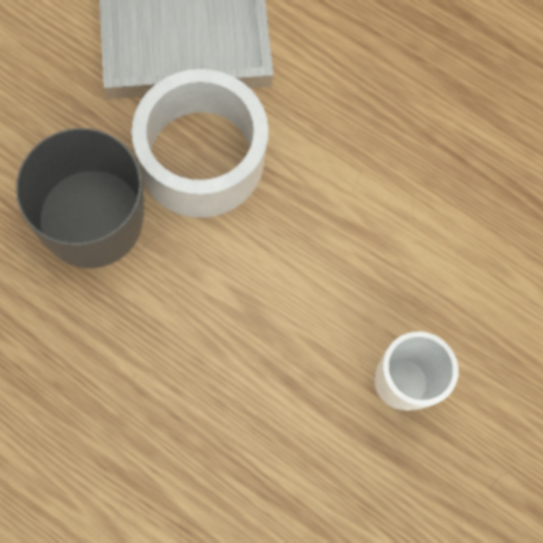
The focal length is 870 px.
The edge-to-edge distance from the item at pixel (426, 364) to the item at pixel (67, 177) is 19 cm.
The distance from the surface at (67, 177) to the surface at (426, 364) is 29 cm.
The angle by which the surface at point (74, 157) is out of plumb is 4°.
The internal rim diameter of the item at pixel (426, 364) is 4 cm.
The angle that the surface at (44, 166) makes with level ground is 88°.
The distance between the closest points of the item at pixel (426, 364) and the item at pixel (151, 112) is 15 cm.
